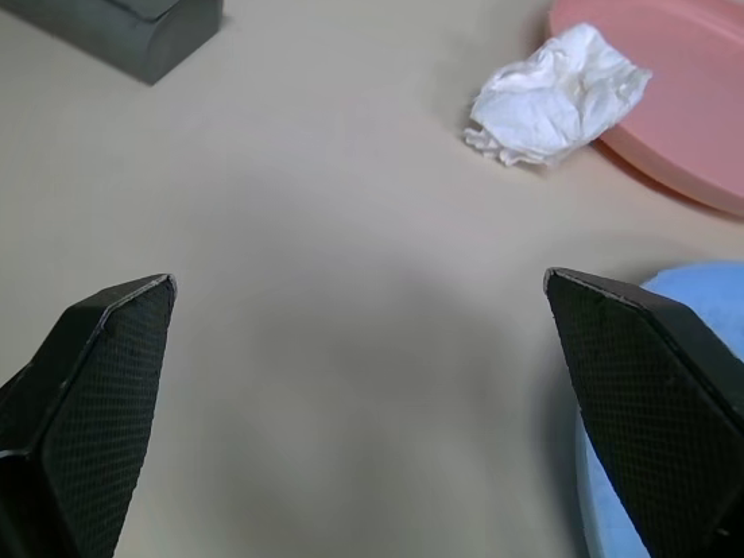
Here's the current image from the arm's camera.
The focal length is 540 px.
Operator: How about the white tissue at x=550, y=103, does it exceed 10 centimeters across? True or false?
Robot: False.
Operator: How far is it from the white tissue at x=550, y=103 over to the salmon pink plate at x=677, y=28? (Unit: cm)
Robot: I get 18.5 centimeters.
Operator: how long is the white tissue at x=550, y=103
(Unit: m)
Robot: I'd guess 0.077 meters.
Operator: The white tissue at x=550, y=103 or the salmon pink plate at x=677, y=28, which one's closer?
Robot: Pretty sure it's the white tissue.
